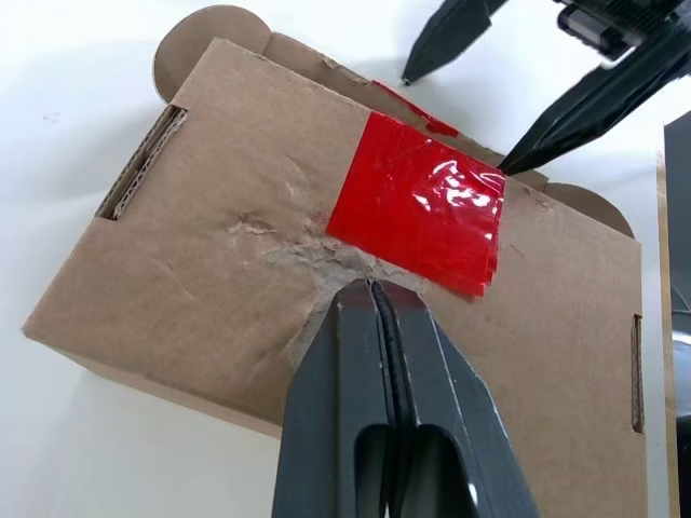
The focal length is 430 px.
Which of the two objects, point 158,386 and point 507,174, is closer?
point 158,386

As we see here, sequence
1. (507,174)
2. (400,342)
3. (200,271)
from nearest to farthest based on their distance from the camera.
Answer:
(400,342) < (200,271) < (507,174)

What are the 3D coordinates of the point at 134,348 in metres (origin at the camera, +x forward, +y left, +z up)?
(0.090, 0.045, -0.019)

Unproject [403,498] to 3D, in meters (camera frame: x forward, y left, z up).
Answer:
(0.066, -0.009, -0.037)

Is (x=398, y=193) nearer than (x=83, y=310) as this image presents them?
No

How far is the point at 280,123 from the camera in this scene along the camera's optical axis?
0.117 m

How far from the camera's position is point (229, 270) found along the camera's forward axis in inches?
3.94

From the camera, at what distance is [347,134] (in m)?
0.122

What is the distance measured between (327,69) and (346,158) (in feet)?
0.184

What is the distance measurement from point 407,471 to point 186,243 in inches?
2.69

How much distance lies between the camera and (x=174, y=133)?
11.0 centimetres

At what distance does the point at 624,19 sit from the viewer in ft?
0.505

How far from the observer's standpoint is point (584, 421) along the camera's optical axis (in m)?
0.113

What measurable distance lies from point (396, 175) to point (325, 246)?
0.031m

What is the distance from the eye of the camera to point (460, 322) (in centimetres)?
11.3

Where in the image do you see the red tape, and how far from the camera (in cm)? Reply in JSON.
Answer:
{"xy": [419, 200], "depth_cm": 12.1}

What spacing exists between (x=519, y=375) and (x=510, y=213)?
49 millimetres

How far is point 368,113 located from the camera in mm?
127
